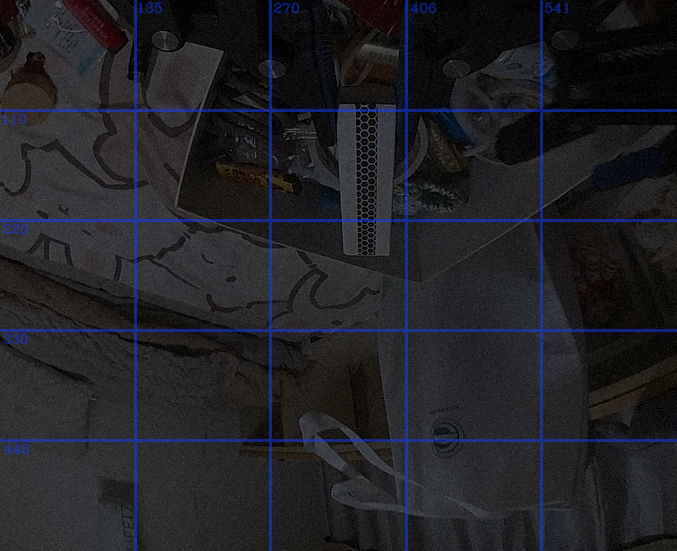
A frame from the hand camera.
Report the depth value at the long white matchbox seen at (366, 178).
around 11.8 centimeters

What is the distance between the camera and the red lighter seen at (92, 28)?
around 19.2 centimeters

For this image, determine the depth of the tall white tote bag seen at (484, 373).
around 31.9 centimeters

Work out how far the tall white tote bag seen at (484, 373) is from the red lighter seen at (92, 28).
around 48.1 centimeters

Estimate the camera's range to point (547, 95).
around 20.0 centimeters

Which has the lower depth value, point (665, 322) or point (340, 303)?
point (665, 322)

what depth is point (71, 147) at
around 32.2 centimeters

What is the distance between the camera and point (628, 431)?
around 28.1 centimeters

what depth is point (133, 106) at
around 29.0 centimeters

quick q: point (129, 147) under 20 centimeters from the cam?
no

